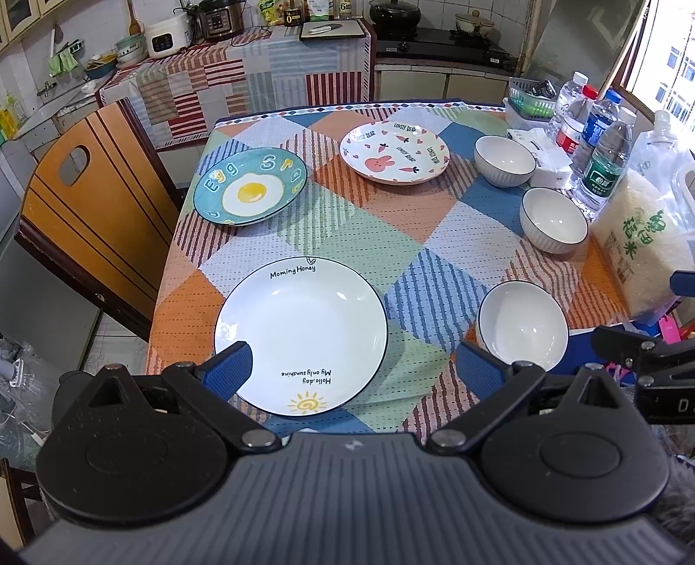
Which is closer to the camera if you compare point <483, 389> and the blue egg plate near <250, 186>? point <483, 389>
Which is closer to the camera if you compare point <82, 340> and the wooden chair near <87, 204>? the wooden chair near <87, 204>
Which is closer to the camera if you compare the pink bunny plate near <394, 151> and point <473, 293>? point <473, 293>
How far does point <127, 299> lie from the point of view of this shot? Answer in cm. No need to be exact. 56 cm
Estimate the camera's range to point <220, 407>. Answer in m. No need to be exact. 0.07 m
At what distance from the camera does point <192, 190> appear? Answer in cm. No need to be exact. 56 cm
